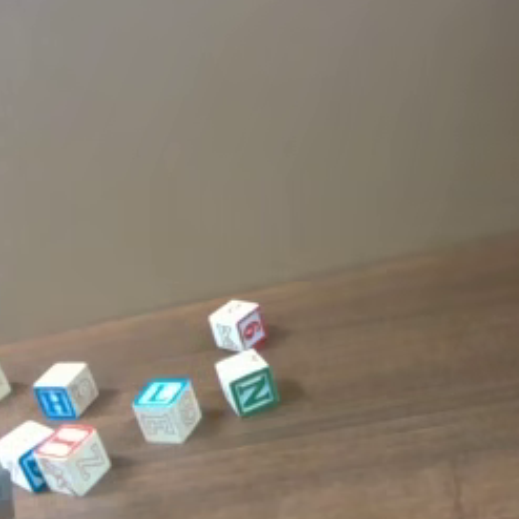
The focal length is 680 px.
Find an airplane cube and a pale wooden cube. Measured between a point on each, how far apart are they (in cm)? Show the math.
Airplane cube: pixel (167, 408), depth ≈ 43.5 cm
Pale wooden cube: pixel (74, 459), depth ≈ 41.1 cm
Gap across the image ≈ 5.8 cm
Depth gap = 43.5 − 41.1 = 2.4 cm
Straight-line distance = √(gap across the image² + depth gap²) = √(5.8² + 2.4²) = 6.3 cm
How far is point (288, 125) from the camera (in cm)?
59.1
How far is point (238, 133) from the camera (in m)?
0.591
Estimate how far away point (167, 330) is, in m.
0.603
